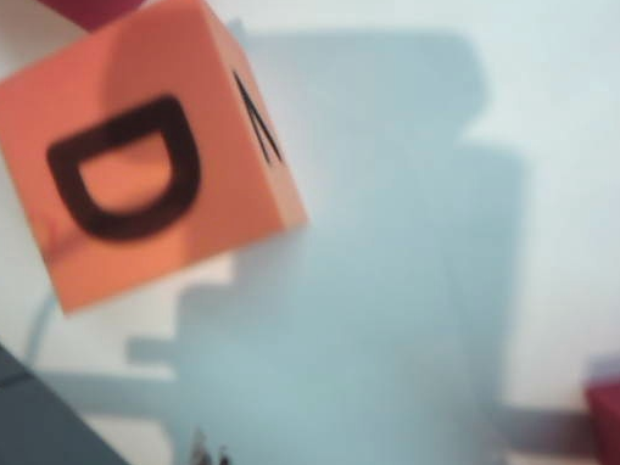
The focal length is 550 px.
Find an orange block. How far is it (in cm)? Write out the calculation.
Pixel: (145, 160)
Opposite edges: (96, 31), (185, 264)
Span in the image = sqrt((185 - 96)^2 + (264 - 31)^2) = 249 px
Actual span: about 5.0 cm
Depth = focal length * actual span / span in the image = 550 * 5.0 / 249 = 11.0 cm
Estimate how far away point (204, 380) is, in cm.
16.7
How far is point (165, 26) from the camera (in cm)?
10.9
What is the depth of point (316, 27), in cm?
15.3
